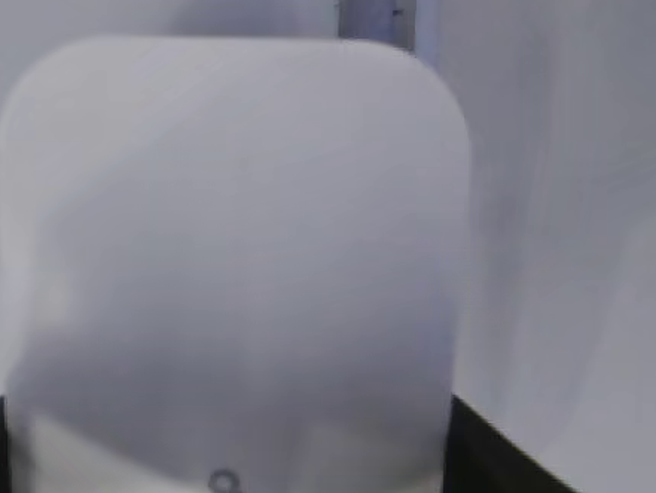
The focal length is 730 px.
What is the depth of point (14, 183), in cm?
9.7
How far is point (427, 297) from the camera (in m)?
0.099
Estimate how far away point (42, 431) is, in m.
0.104
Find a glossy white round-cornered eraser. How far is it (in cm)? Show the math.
Pixel: (234, 215)
Edge pixels: (9, 351), (452, 351)
Span in pixels = 452 - 9 = 443 px
True span ≈ 6.1 cm
Distance from the camera = focal length * true span / span in pixels = 730 * 6.1 / 443 = 10.1 cm
